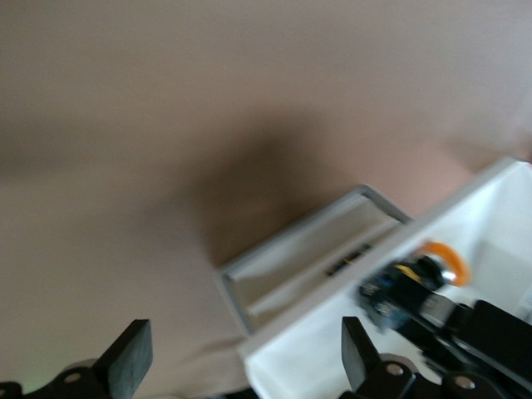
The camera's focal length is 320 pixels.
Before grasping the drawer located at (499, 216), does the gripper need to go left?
No.

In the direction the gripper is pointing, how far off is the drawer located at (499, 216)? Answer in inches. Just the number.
6.3

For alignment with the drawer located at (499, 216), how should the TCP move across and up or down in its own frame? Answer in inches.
right: 9.5, up: 1.4

